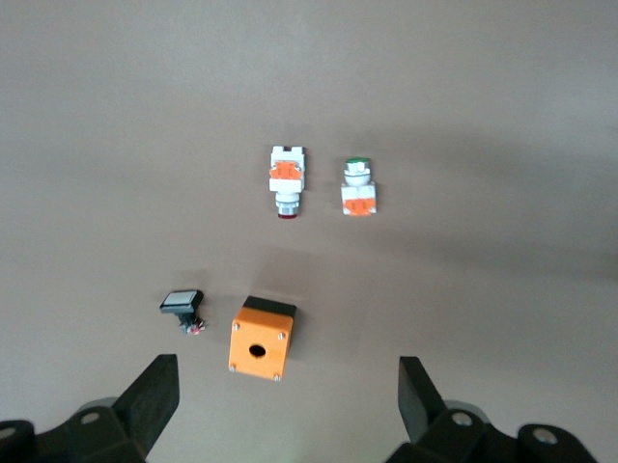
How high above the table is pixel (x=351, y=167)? Its height is 0.9 inches.
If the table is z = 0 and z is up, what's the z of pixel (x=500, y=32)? It's 0.0 inches up.
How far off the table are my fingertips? I'd estimate 12.3 inches.
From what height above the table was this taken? It's 17.5 inches up.
